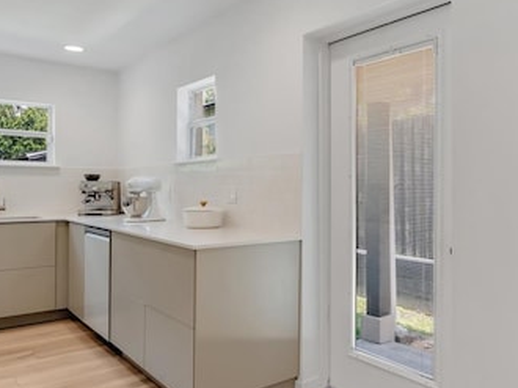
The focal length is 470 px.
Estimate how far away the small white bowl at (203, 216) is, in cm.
307.4
